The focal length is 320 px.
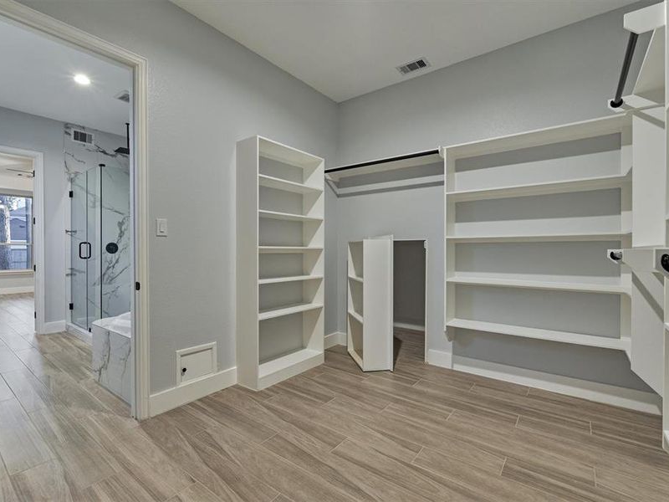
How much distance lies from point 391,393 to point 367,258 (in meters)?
1.12

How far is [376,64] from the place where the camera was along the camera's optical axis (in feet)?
10.1

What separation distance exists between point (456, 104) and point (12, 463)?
399 centimetres

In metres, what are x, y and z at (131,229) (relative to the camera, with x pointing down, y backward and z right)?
(-0.14, -2.07, -1.34)

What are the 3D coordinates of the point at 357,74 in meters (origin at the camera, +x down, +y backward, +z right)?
(-1.75, -3.25, 0.22)

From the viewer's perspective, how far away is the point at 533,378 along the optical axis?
8.88 feet

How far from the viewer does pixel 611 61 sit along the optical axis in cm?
246

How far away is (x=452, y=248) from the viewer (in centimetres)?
297

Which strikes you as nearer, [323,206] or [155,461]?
[155,461]

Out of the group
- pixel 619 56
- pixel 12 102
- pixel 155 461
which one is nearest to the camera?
pixel 155 461

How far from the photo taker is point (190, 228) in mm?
2325

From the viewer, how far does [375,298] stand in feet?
9.57

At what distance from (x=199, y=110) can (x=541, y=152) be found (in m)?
2.70

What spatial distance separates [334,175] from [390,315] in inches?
66.0

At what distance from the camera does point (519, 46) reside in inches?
110

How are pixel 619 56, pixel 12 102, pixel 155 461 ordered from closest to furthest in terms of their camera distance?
1. pixel 155 461
2. pixel 619 56
3. pixel 12 102

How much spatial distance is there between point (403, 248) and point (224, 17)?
320 centimetres

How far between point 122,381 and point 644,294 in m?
3.38

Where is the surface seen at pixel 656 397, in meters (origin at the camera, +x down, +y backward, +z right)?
(0.97, -2.28, 2.13)

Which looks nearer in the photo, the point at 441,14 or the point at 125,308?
the point at 441,14

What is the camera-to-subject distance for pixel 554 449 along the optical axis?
1.84 metres

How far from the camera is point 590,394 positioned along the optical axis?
2487 millimetres
